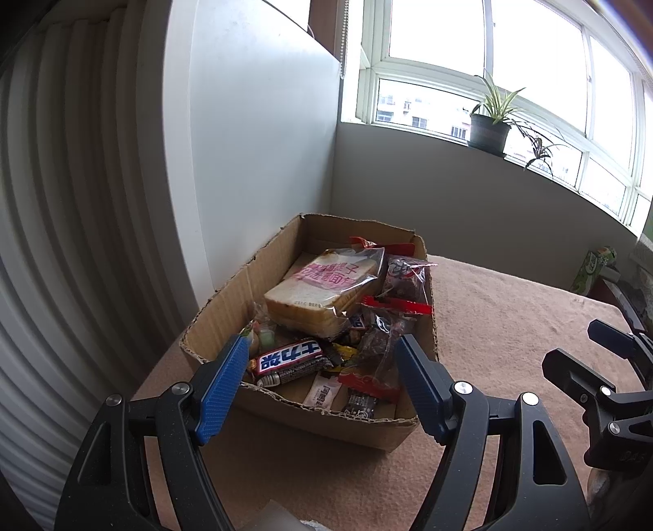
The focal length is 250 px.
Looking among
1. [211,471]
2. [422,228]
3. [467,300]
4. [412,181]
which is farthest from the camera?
[422,228]

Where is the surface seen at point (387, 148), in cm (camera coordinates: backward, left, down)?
(-69.6, -20.4, -38.4)

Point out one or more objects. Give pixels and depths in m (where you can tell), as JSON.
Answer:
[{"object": "brown chocolate bar", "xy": [290, 362], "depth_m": 0.185}, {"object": "bagged sliced bread loaf", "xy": [323, 292], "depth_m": 0.217}, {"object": "green carton", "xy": [592, 270]}, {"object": "white panel", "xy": [253, 143], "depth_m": 0.306}]

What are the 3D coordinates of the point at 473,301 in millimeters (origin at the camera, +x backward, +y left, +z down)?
(-300, -209, 41)

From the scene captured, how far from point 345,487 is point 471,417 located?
12.8cm

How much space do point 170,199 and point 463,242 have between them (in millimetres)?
863

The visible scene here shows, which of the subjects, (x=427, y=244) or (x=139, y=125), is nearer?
(x=139, y=125)

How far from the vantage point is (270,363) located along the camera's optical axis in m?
0.181

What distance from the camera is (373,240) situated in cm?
33.7

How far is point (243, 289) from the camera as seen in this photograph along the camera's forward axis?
229 millimetres

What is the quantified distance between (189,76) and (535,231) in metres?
1.028

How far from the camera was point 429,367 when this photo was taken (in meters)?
0.083

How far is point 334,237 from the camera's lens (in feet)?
1.150

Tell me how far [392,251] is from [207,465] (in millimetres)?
257

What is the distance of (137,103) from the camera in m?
0.135

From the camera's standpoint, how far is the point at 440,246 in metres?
0.810

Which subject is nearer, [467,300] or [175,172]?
[175,172]

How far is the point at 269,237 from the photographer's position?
43.5cm
